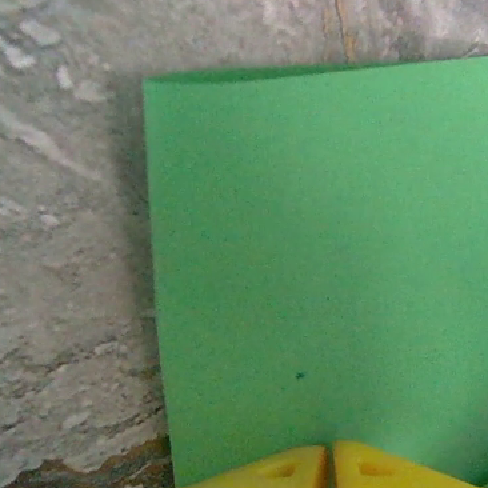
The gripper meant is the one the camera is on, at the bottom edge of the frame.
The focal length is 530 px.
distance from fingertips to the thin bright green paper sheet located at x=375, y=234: 44 mm.
